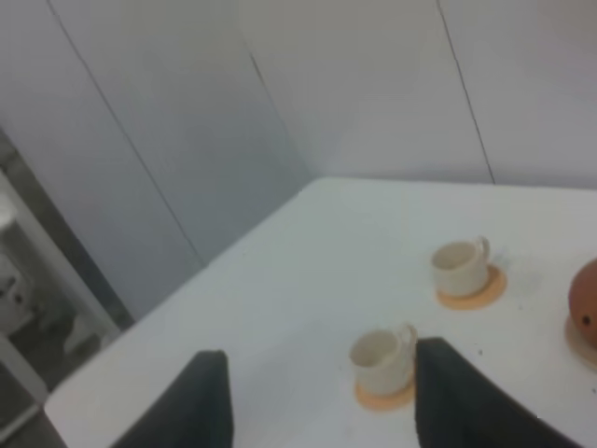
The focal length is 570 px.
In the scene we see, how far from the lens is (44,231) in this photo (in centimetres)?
173.3

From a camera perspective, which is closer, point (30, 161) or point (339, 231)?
point (339, 231)

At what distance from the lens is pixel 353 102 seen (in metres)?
0.919

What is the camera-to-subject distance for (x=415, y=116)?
0.838m

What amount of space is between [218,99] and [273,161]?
166 millimetres

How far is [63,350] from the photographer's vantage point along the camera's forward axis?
92.78 inches

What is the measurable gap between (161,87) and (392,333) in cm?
89.7

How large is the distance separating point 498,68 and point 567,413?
42.4cm

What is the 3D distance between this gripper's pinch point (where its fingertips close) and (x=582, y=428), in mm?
388

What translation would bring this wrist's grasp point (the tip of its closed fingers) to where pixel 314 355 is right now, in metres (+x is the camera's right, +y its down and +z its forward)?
(0.013, 0.115, 0.513)

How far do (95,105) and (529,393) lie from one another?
1.250m

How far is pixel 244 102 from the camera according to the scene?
111.0 cm

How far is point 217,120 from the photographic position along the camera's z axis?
1.188m

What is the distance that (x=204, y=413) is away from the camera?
3.59 inches

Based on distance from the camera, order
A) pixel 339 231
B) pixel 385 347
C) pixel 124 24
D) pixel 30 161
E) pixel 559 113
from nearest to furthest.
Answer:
pixel 385 347, pixel 559 113, pixel 339 231, pixel 124 24, pixel 30 161

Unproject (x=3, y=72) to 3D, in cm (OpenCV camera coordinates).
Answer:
(-82.5, -42.4, 159.3)

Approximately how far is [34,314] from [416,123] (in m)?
2.315

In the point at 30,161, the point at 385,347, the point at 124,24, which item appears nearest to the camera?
the point at 385,347

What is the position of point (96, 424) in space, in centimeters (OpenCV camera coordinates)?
(-25.0, 24.4, 70.4)

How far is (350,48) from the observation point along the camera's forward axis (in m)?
0.852

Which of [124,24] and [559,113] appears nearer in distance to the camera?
[559,113]

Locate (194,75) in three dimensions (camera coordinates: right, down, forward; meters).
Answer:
(-0.214, -0.302, 1.151)

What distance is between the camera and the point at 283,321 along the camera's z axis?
71.7 cm

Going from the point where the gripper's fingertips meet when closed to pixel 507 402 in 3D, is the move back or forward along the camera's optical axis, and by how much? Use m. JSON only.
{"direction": "back", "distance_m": 0.030}

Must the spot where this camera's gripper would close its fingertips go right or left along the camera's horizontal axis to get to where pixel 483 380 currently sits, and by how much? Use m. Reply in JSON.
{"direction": "right", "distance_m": 0.028}

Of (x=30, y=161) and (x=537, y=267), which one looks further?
(x=30, y=161)

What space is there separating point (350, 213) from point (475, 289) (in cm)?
33.2
